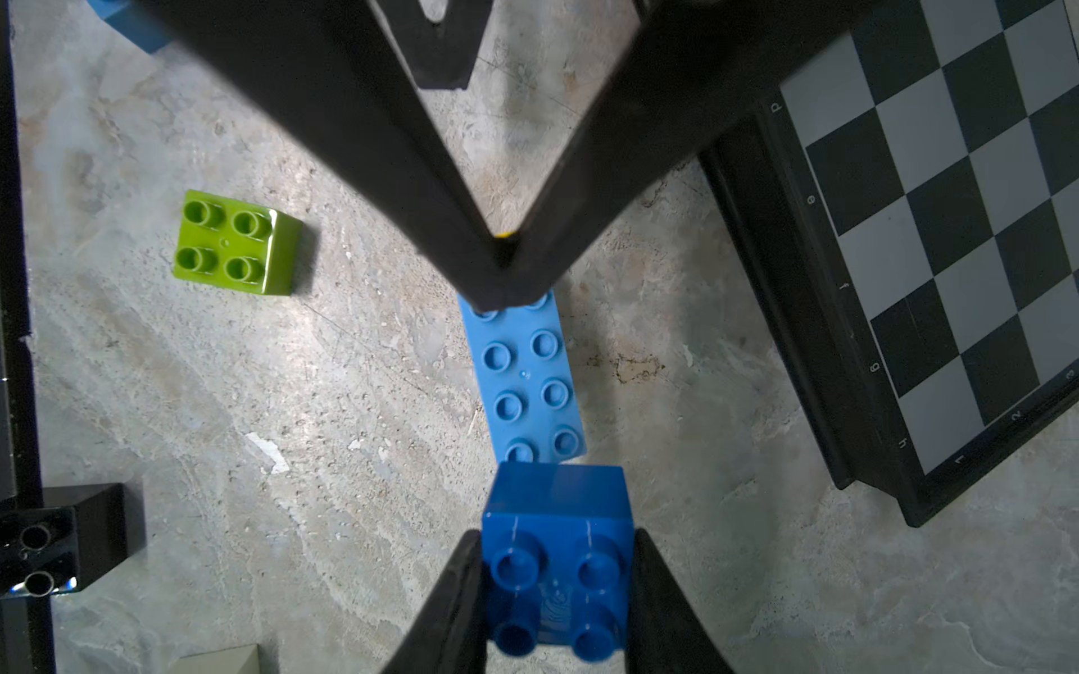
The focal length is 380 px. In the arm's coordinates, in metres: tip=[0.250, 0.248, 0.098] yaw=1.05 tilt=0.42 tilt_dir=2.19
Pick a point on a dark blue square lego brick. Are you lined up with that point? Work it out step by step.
Dark blue square lego brick: at (556, 513)
Where the gripper would land: (552, 549)
Offset right in the image ≈ -0.002 m
Offset up in the image ≈ 0.018 m
Image right, in the arm's axes = (cos(yaw), sin(yaw)) = (cos(1.05), sin(1.05)) = (0.498, 0.867)
Image up, in the arm's axes = (-sin(yaw), cos(yaw)) = (-0.867, 0.498)
Move = offset right × image right + offset up × image up = -0.002 × (0.498, 0.867) + 0.018 × (-0.867, 0.498) = (-0.017, 0.007) m
Target = tip + move = (0.250, 0.248) + (-0.017, 0.007) = (0.233, 0.255) m
Length of the move = √((-0.017)² + 0.007²) = 0.018 m
Lined up (within 0.02 m)? 0.018 < 0.02, so yes
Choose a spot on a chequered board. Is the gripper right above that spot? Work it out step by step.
Chequered board: at (934, 106)
Where the gripper would land: (552, 549)
Offset right in the image ≈ 0.185 m
Offset up in the image ≈ 0.142 m
Image right, in the arm's axes = (cos(yaw), sin(yaw)) = (cos(1.05), sin(1.05)) = (0.498, 0.867)
Image up, in the arm's axes = (-sin(yaw), cos(yaw)) = (-0.867, 0.498)
Move = offset right × image right + offset up × image up = 0.185 × (0.498, 0.867) + 0.142 × (-0.867, 0.498) = (-0.031, 0.231) m
Target = tip + move = (0.250, 0.248) + (-0.031, 0.231) = (0.219, 0.479) m
Length of the move = √((-0.031)² + 0.231²) = 0.233 m
Lined up (within 0.02 m)? 0.233 ≥ 0.02, so no
